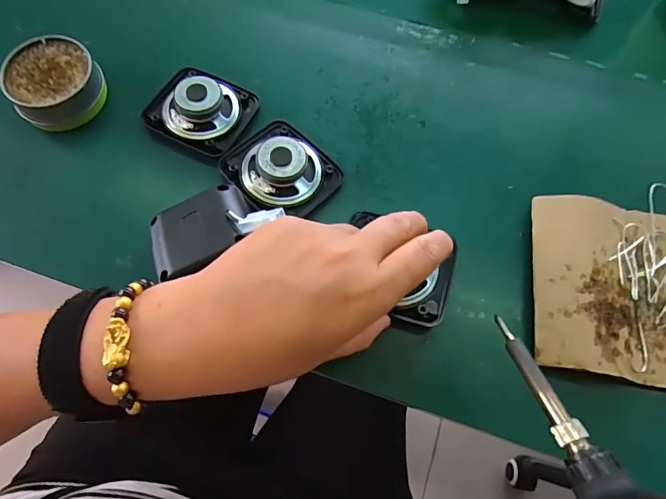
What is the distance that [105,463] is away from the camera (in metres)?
0.46

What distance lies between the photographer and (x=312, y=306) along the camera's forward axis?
19.0 cm

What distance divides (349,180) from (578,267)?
155mm

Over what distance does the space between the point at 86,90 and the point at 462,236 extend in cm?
28.8

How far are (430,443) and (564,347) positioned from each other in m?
0.79

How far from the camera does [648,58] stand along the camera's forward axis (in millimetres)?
417

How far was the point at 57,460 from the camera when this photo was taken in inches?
17.10

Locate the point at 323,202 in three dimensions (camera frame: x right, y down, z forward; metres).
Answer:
(-0.008, -0.033, 0.301)

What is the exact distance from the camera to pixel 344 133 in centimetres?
32.6

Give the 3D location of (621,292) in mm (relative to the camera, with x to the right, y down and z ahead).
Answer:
(177, 26, 284)

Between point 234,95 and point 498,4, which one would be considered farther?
point 498,4

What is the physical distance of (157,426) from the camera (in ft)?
1.62

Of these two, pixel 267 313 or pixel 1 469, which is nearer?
pixel 267 313

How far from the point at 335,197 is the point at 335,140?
4.9 cm

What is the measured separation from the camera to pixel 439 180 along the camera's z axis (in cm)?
31.6

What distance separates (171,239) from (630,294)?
0.940 feet

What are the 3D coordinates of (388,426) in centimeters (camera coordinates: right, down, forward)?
(5.9, 19.2, 47.8)

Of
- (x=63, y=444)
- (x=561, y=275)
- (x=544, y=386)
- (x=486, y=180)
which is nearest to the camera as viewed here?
(x=544, y=386)

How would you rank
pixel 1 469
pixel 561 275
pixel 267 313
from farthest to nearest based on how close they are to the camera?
1. pixel 1 469
2. pixel 561 275
3. pixel 267 313

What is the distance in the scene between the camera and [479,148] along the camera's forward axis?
331mm

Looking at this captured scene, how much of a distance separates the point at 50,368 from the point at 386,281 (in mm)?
158

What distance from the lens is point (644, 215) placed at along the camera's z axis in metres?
0.31

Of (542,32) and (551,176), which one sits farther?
(542,32)
